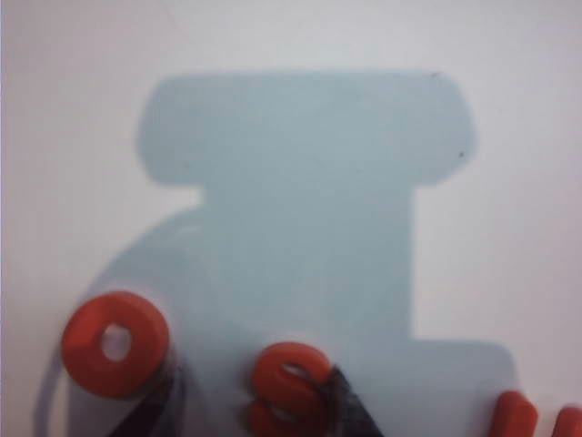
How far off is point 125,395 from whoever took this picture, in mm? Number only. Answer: 94
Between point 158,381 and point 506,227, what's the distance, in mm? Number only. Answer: 86
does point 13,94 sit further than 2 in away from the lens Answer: Yes.
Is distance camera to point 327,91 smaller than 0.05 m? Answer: No.
